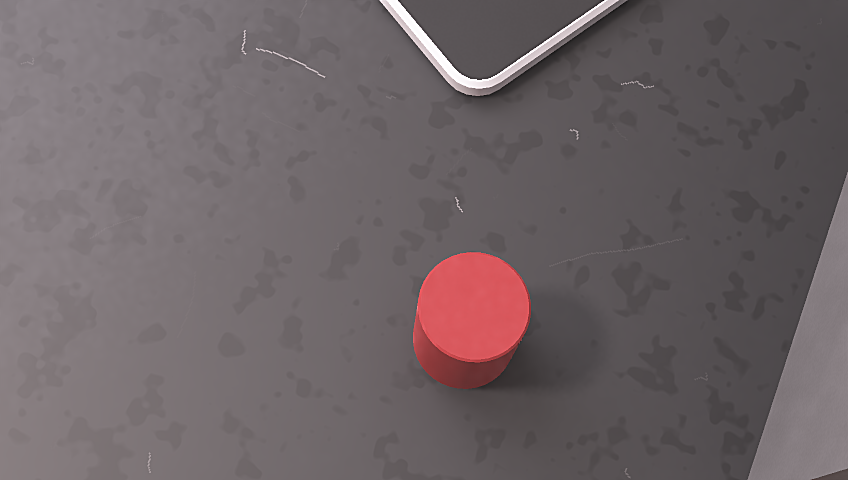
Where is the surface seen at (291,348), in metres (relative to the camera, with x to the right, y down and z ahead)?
(-0.036, 0.029, 0.318)

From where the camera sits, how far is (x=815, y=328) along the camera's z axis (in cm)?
30.7

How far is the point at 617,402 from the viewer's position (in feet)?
1.041

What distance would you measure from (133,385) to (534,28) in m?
0.151

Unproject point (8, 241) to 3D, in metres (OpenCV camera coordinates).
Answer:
(-0.114, 0.000, 0.323)

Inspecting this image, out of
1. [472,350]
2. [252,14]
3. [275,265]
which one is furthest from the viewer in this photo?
[252,14]

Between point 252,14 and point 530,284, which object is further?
point 252,14

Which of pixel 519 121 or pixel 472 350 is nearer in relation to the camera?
pixel 472 350

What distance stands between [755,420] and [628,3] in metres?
0.129

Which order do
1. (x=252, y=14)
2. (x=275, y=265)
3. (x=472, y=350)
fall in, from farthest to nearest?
(x=252, y=14) → (x=275, y=265) → (x=472, y=350)

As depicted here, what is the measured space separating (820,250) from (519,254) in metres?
0.086

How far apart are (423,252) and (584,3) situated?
0.088 meters

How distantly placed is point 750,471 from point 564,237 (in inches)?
3.16

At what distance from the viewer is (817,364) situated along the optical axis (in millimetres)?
292

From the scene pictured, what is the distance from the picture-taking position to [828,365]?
0.927 ft

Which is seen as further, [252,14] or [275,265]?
[252,14]

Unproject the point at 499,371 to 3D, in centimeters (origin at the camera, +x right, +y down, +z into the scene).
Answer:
(2.0, 3.5, 30.9)

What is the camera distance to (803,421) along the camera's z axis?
0.284 m

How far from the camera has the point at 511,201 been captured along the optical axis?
333 millimetres

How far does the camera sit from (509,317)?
0.937 feet

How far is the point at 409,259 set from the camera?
327 millimetres

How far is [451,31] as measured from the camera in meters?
0.340
